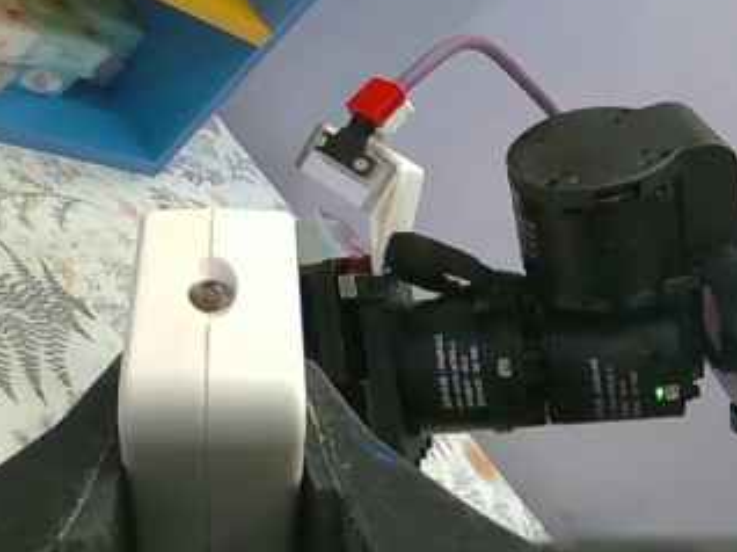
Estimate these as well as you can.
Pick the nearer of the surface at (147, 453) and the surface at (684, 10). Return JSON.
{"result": "surface at (147, 453)"}
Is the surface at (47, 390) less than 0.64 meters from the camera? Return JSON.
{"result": true}
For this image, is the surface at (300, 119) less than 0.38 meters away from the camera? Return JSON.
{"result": false}
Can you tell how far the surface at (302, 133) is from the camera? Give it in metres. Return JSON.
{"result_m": 0.901}
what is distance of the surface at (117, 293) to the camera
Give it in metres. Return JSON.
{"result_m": 0.531}
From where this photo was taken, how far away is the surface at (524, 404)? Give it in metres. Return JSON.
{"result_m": 0.361}
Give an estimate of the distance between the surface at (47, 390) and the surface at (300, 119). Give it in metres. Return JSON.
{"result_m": 0.528}
